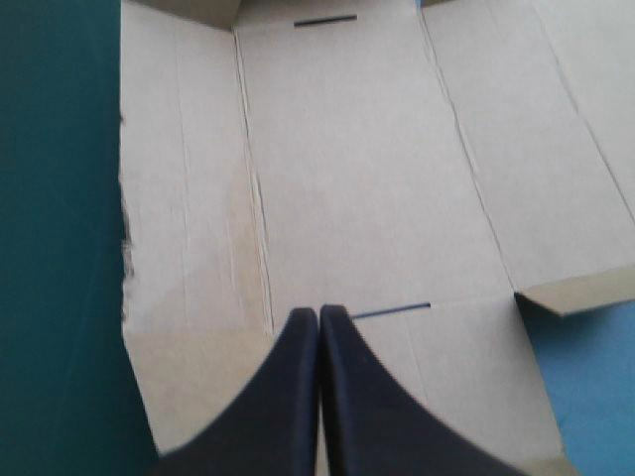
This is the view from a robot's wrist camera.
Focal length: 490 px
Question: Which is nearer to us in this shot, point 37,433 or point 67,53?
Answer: Point 37,433.

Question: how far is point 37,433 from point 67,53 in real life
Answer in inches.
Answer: 12.3 inches.

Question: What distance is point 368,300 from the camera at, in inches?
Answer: 14.0 inches.

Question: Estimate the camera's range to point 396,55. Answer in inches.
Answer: 17.6 inches.

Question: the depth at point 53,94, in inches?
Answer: 16.6 inches.

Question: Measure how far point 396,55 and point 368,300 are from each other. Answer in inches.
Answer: 9.0 inches.

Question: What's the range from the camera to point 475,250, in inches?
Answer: 14.6 inches.

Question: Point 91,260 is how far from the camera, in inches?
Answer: 14.3 inches.

